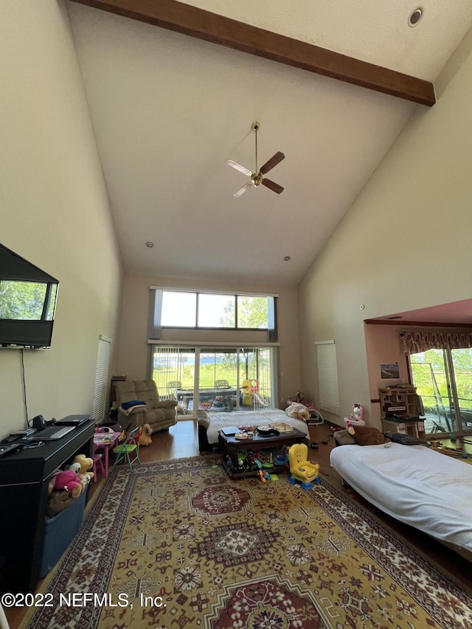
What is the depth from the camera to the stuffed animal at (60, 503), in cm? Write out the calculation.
Opposite edges: (46, 517), (73, 499)
Real span parallel to the image plane ≈ 25.0 cm
Span in pixels = sqrt((73 - 46)^2 + (517 - 499)^2) = 32 px
Focal length ≈ 250 px
Distance = focal length * real span / span in pixels = 250 * 25.0 / 32 = 195.3 cm
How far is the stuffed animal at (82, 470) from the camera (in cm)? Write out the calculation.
Opposite edges: (75, 456), (93, 478)
Real span parallel to the image plane ≈ 27.2 cm
Span in pixels = sqrt((93 - 75)^2 + (478 - 456)^2) = 28 px
Distance = focal length * real span / span in pixels = 250 * 27.2 / 28 = 242.9 cm
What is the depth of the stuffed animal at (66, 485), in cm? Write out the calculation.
Opposite edges: (52, 487), (83, 487)
Real span parallel to the image plane ≈ 24.5 cm
Span in pixels = 83 - 52 = 31 px
Distance = focal length * real span / span in pixels = 250 * 24.5 / 31 = 197.6 cm
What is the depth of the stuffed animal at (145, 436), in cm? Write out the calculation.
Opposite edges: (146, 423), (144, 446)
Real span parallel to the image plane ≈ 40.7 cm
Span in pixels = sqrt((146 - 144)^2 + (446 - 423)^2) = 23 px
Distance = focal length * real span / span in pixels = 250 * 40.7 / 23 = 442.4 cm
